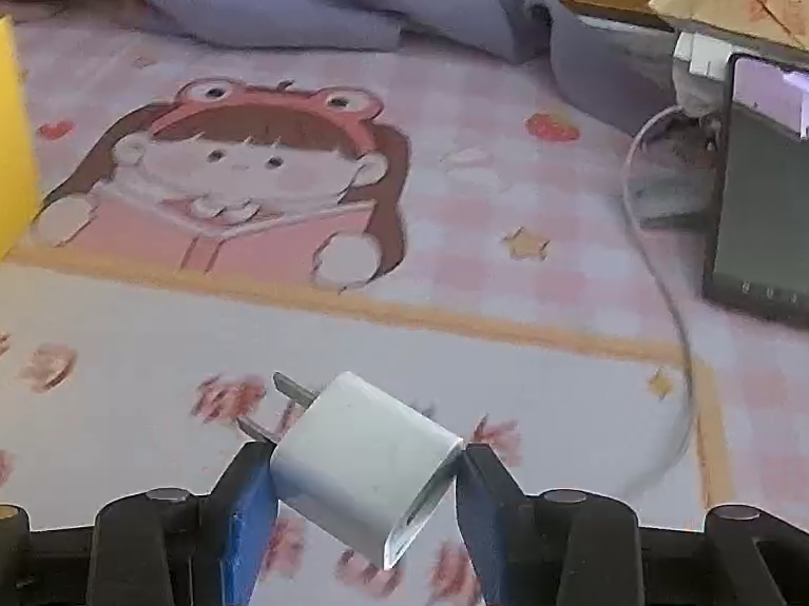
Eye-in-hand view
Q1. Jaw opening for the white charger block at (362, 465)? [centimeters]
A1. Something like 2.8 cm.

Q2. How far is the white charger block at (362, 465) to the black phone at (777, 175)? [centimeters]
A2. 36.3 cm

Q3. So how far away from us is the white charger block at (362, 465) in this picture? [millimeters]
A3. Estimated at 130 mm.

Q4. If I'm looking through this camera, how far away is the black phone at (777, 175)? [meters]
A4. The depth is 0.394 m.

